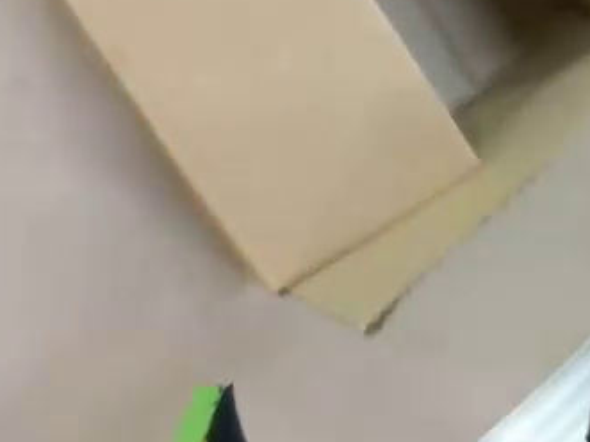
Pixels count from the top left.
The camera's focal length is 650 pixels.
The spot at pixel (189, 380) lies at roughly 42.9 cm from the camera.
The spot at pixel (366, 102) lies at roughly 29.9 cm from the camera.
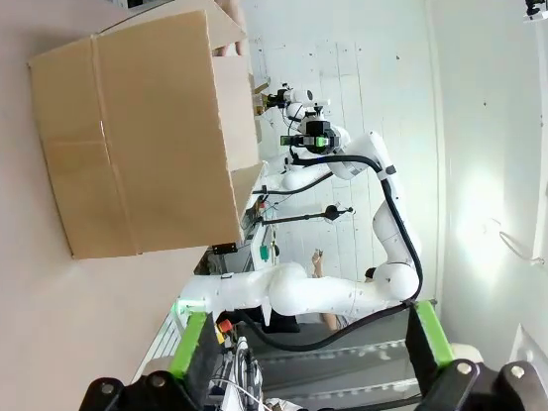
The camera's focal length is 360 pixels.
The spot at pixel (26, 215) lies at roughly 32.6 cm from the camera.
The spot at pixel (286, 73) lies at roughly 317.7 cm from the camera.
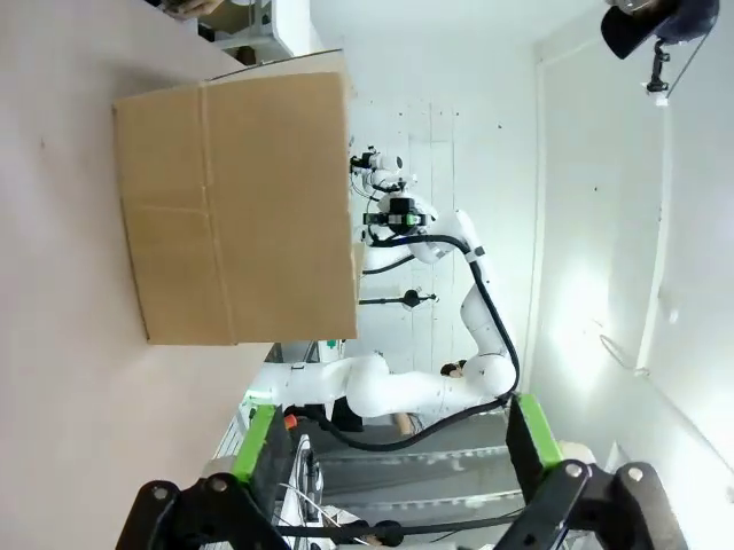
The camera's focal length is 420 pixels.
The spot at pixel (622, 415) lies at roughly 215.1 cm from the camera.
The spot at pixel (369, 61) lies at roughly 298.9 cm from the camera.
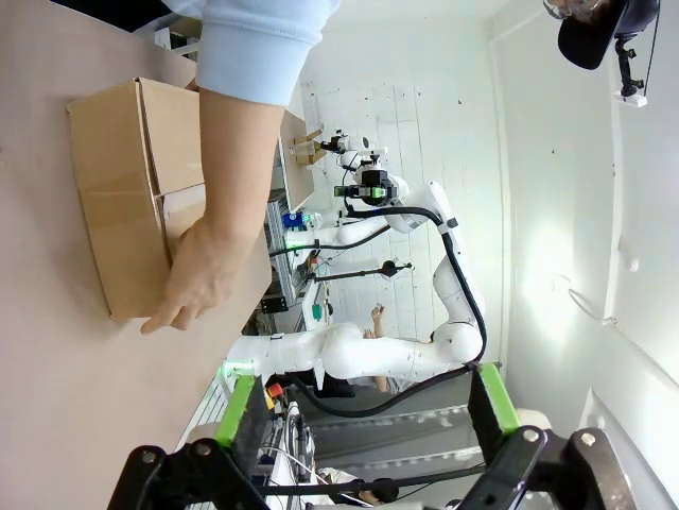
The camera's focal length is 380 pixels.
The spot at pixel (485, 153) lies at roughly 318.7 cm from the camera.
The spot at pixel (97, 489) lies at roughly 29.5 cm from the camera.
